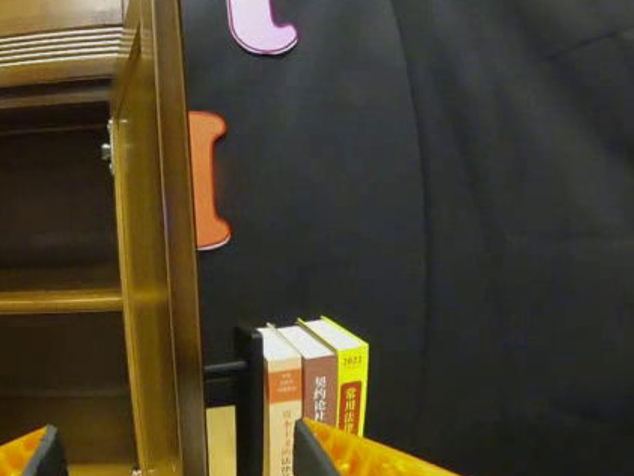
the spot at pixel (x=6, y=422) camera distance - 46.7 cm
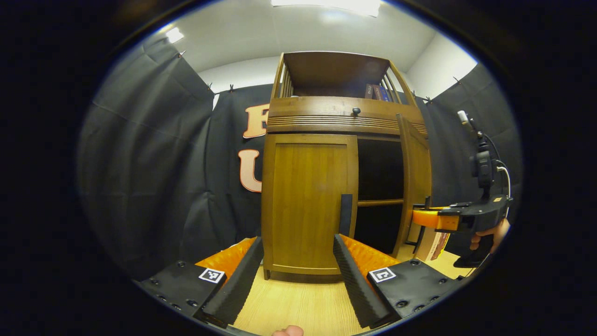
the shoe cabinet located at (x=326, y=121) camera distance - 43.2 cm
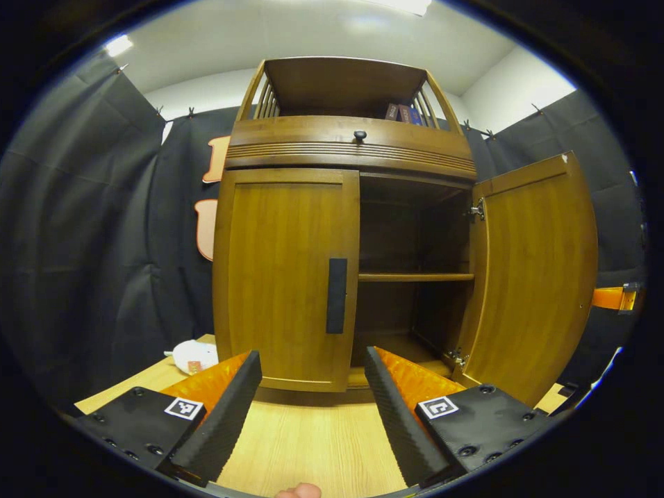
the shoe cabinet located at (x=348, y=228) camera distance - 41.5 cm
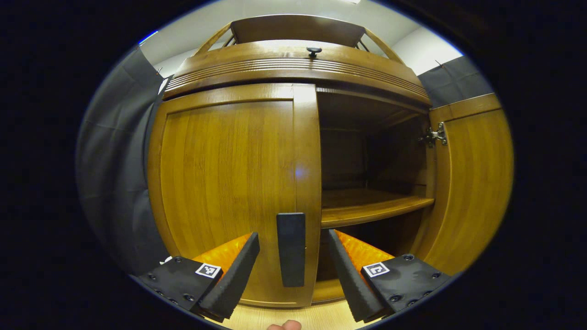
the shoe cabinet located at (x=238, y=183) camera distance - 18.5 cm
